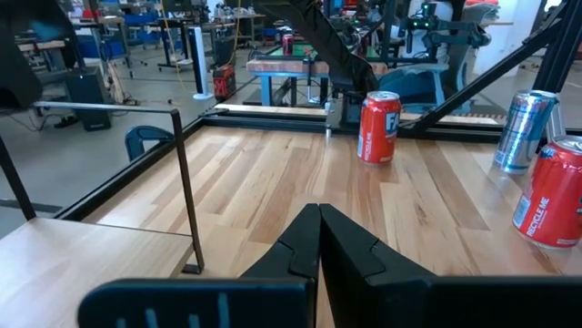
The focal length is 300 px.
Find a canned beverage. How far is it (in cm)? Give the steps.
Location: (534, 103)
Edge pixels: (504, 171), (539, 91)
Size in pixels = √((539 − 504)² + (171 − 91)²) = 87 px
Real size ≈ 13.7 cm
Depth = focal length × real size ÷ size in pixels = 300 × 13.7 ÷ 87 = 47.2 cm
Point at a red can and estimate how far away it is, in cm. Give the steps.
Location: (380, 106)
Edge pixels: (372, 162), (384, 91)
Size in pixels = √((384 − 372)² + (162 − 91)²) = 72 px
Real size ≈ 12.6 cm
Depth = focal length × real size ÷ size in pixels = 300 × 12.6 ÷ 72 = 52.5 cm
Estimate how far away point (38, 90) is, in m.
0.183
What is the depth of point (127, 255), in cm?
28.1
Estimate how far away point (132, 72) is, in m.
4.841
